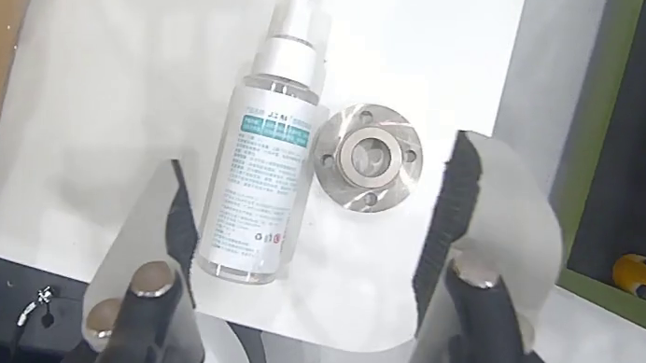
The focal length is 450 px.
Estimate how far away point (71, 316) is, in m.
0.621
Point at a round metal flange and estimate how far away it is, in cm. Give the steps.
Location: (366, 152)
Opposite edges: (367, 104), (367, 211)
Apparent span = 211 - 104 = 107 px
Actual span: about 5.5 cm
Distance from the camera = focal length * actual span / apparent span = 450 * 5.5 / 107 = 23.1 cm
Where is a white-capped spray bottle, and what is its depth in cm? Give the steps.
Location: (262, 162)
Opposite edges: (225, 125), (309, 146)
Apparent span = sqrt((309 - 225)^2 + (146 - 125)^2) = 87 px
Actual span: about 4.0 cm
Distance from the camera = focal length * actual span / apparent span = 450 * 4.0 / 87 = 20.7 cm
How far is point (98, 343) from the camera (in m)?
0.076
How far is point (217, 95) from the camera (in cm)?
24.0
